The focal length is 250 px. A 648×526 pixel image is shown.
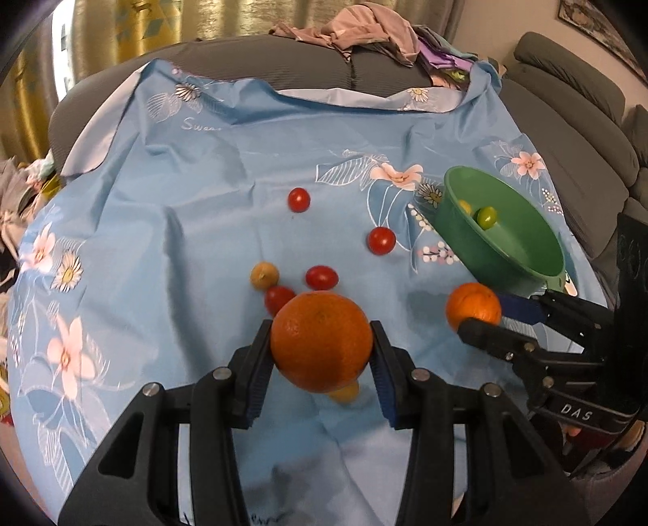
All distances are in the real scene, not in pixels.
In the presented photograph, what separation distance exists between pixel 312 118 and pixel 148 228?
0.424 m

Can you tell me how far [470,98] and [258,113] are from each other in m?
0.583

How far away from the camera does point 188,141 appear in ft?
1.208

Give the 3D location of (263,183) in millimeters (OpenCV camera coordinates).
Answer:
(-74, -97, 280)

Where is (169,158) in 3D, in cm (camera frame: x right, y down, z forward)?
(-25.0, -17.1, 31.6)

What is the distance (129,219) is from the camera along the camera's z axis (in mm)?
226

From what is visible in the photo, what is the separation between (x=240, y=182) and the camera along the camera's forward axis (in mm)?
271

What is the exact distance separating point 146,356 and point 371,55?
0.762 metres

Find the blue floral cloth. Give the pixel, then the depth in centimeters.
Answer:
[182, 211], 24.5 centimeters

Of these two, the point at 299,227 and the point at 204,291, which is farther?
the point at 299,227

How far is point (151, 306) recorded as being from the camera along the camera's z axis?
18.1 cm

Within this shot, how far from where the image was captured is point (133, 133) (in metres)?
0.320

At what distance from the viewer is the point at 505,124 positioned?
0.543 m

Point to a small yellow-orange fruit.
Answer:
(344, 391)

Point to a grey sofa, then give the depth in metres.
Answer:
(304,68), 0.439 metres

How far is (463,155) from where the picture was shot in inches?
20.87

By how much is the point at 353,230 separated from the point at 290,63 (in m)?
0.446

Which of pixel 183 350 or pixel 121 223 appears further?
pixel 121 223

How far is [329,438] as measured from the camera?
5.42 inches

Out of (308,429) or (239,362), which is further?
(308,429)
